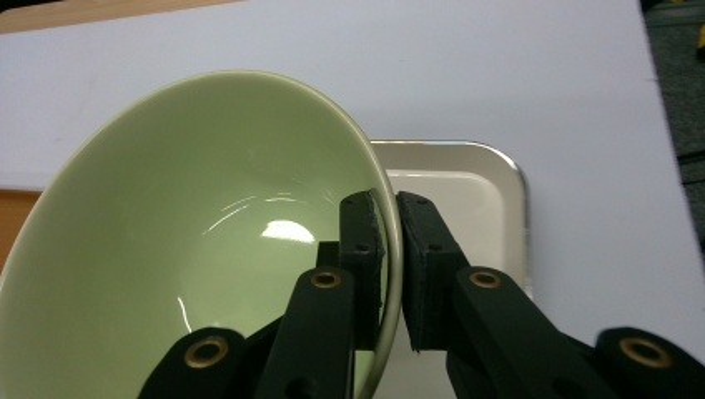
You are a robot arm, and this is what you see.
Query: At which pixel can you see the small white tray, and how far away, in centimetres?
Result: (486,195), 18.7 centimeters
